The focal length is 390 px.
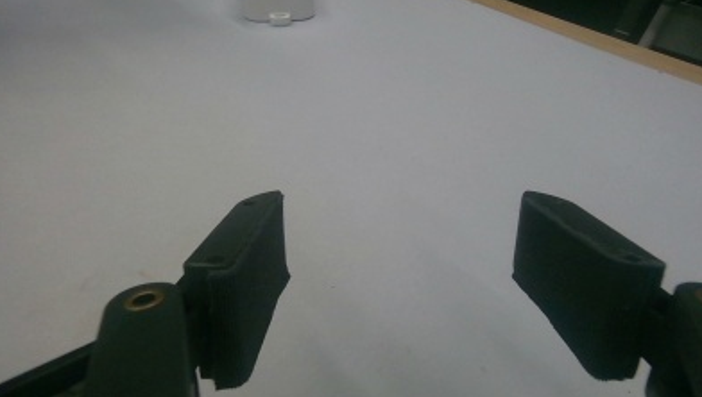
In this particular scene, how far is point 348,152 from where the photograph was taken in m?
0.243

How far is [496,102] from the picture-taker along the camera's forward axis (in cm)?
29.2

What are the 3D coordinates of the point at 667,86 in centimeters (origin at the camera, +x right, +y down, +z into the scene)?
(26.5, -9.4, 31.8)

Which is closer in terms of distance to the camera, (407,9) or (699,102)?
(699,102)

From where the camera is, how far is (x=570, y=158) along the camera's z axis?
0.820 feet

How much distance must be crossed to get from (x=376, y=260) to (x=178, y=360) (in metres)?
0.139

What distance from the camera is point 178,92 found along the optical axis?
0.917 ft

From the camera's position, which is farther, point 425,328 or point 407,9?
point 407,9

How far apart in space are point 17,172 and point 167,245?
106mm

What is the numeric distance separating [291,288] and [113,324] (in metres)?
0.115

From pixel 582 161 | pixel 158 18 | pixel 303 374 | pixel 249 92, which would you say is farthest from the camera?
pixel 158 18

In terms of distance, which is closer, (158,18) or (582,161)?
(582,161)

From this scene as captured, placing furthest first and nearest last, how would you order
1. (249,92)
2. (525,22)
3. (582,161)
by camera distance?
(525,22) > (249,92) > (582,161)

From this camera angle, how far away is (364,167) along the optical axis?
234 millimetres

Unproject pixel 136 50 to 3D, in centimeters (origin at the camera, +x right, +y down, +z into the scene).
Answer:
(-17.5, -12.1, 31.7)

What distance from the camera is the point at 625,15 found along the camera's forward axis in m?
1.355

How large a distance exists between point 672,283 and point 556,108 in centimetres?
15.0

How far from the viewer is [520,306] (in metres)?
0.175

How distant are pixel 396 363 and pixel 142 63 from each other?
291 millimetres

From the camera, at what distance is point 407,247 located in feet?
0.639

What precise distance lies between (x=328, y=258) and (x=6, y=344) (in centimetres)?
13.0

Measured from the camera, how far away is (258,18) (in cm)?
36.6

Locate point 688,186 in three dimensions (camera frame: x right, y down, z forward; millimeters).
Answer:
(210, -7, 236)
